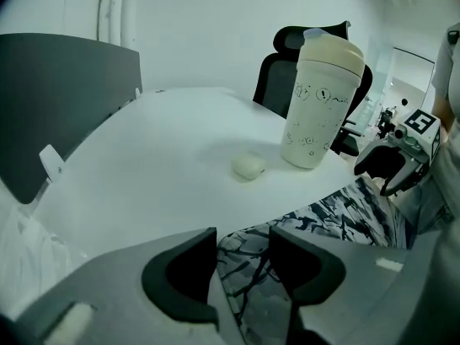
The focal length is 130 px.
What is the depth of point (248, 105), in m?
0.496
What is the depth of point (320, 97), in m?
0.128
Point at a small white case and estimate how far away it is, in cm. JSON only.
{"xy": [248, 164], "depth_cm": 16.5}
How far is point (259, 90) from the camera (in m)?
0.610
